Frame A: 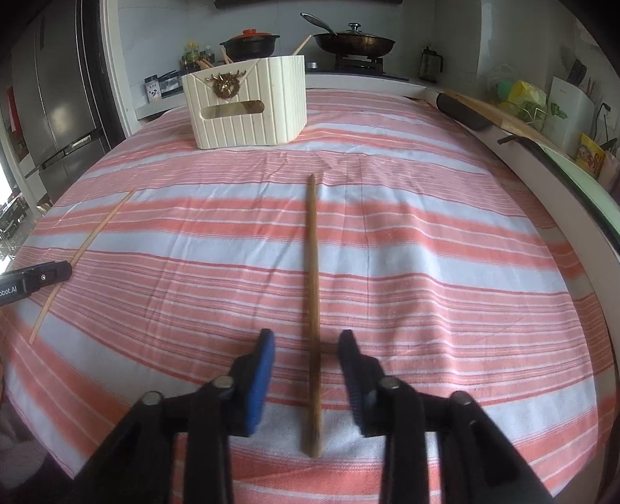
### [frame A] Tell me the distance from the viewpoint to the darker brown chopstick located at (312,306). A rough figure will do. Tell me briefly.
14 centimeters or so.

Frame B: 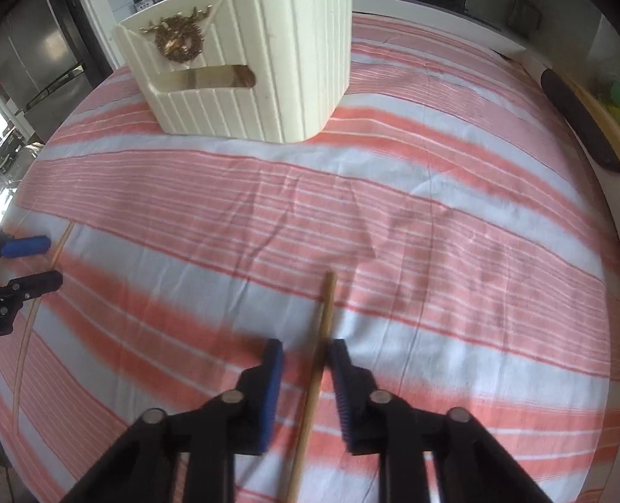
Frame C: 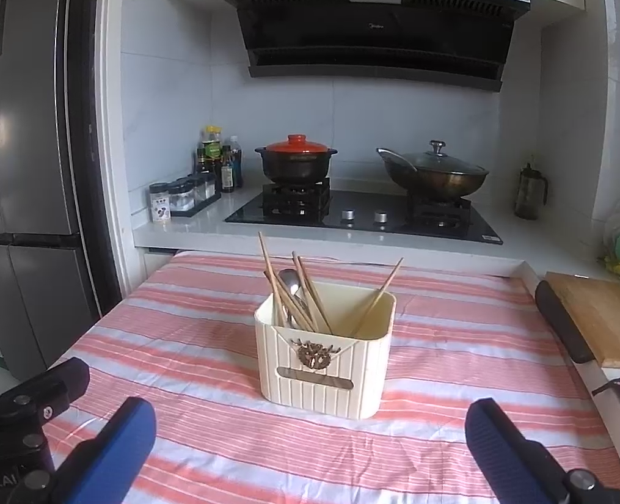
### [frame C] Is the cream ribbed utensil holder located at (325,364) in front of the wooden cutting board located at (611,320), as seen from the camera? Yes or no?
Yes

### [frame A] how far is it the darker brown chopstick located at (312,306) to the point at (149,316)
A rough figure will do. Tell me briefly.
Estimated: 11 centimeters.

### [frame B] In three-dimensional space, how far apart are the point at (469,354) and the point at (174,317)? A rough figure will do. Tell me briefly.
My estimate is 16 centimeters.

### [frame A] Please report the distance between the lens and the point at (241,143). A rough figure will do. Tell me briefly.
Its depth is about 31 centimeters.

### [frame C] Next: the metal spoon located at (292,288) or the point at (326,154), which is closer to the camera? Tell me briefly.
The metal spoon located at (292,288).

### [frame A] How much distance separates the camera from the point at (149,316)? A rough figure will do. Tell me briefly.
Somewhere near 13 centimeters.

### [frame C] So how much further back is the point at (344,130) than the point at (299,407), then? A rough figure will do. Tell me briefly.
It's 88 centimeters deeper.

